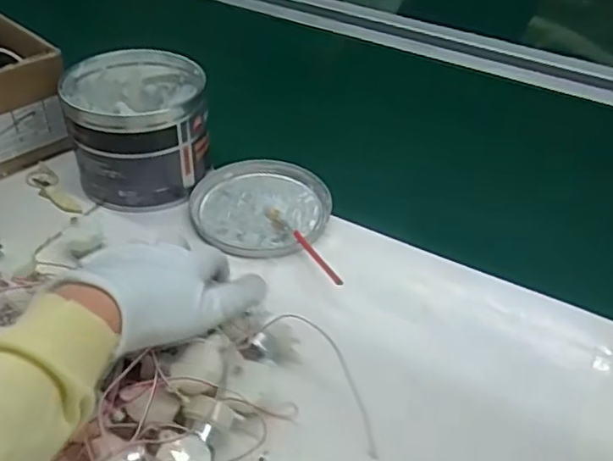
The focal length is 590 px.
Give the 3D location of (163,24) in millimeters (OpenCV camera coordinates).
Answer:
(-274, -394, 1130)

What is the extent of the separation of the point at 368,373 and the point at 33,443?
22.0 centimetres

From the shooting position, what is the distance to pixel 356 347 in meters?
0.428

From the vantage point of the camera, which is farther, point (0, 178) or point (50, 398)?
point (0, 178)

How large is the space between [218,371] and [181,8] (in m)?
0.923

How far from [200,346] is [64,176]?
0.287 m

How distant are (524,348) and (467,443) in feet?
0.324

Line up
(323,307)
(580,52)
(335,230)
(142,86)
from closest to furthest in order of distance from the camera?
1. (323,307)
2. (335,230)
3. (142,86)
4. (580,52)

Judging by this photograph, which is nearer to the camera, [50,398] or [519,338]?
[50,398]

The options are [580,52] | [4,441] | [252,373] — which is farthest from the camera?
[580,52]

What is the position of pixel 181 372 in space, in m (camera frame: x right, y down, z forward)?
(-0.078, 0.088, 0.367)

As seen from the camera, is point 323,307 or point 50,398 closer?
point 50,398

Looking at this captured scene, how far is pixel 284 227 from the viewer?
53.3 cm

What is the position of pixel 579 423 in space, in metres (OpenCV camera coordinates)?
(0.186, 0.131, 0.401)

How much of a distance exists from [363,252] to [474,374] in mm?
142

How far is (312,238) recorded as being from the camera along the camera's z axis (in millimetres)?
522

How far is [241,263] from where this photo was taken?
47.3cm

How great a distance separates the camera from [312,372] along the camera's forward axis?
1.331 ft

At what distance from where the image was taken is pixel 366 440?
0.379 metres

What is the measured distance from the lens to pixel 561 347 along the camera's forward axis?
450 mm

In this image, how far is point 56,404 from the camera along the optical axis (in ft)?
0.941

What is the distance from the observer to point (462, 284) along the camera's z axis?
490 mm

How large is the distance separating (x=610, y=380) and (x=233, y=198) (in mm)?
350
